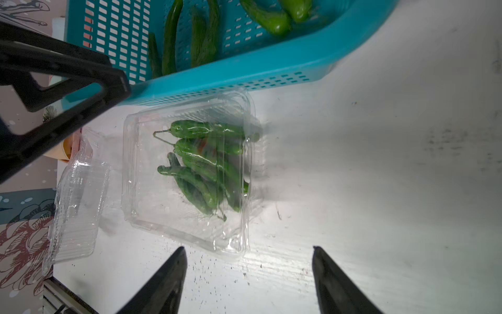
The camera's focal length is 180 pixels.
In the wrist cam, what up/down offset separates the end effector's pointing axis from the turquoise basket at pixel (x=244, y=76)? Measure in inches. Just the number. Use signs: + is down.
-3.2
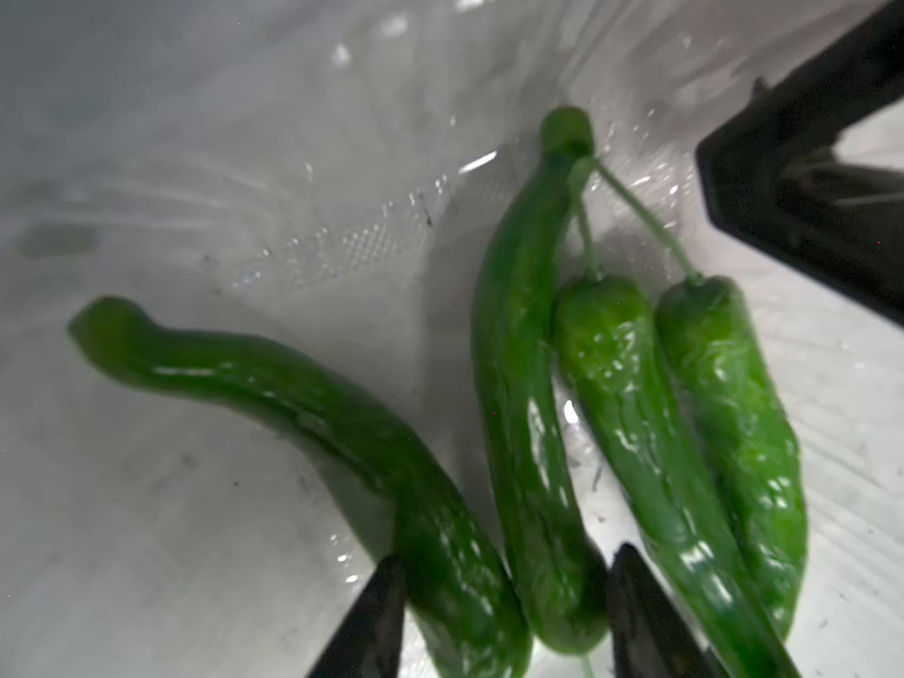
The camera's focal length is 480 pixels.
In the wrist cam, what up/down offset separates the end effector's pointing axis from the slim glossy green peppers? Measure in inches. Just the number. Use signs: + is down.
-1.3
